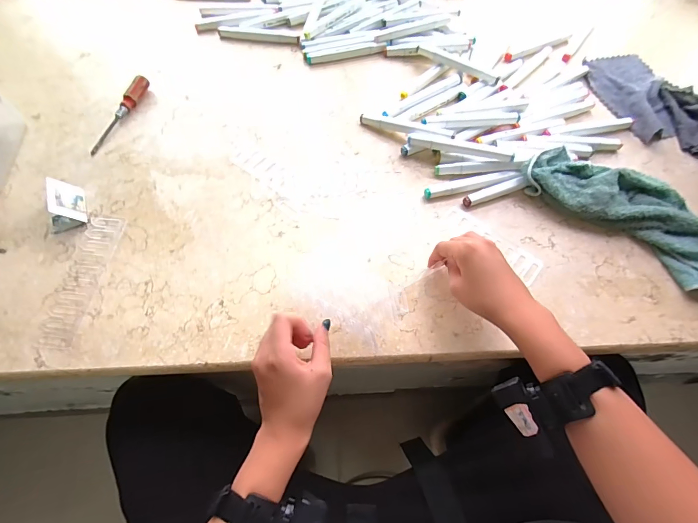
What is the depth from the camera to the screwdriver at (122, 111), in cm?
55.7
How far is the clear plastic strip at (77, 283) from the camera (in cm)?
44.6
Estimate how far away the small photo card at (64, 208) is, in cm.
47.5
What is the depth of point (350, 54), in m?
0.637
